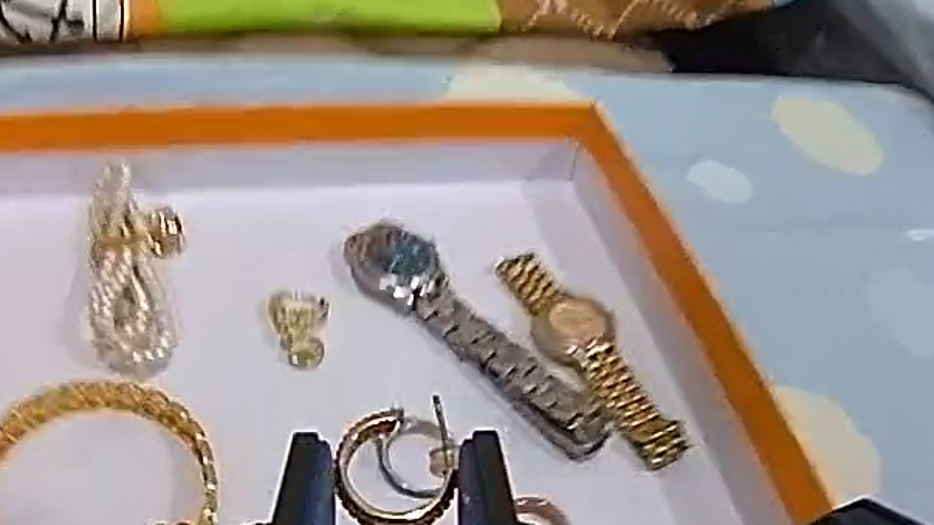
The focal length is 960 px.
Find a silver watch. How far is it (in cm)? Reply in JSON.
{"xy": [395, 264], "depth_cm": 26.3}
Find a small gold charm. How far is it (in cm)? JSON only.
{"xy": [293, 313], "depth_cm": 25.1}
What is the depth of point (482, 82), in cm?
34.1
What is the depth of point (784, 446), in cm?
20.7
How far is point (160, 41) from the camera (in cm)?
37.9
